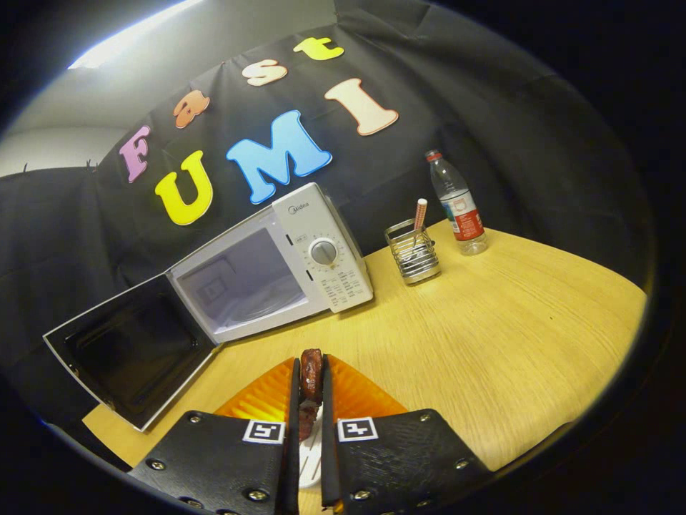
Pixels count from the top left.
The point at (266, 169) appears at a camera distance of 75.4 cm.
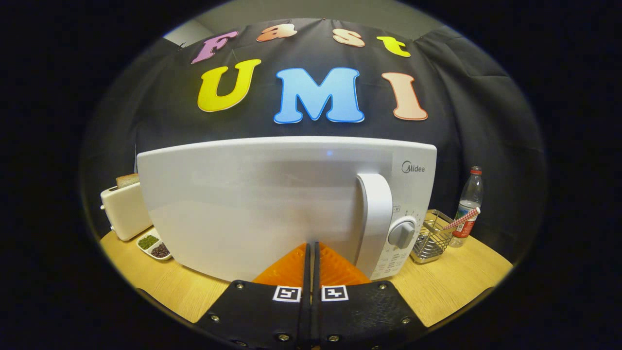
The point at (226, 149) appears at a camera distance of 11.6 cm.
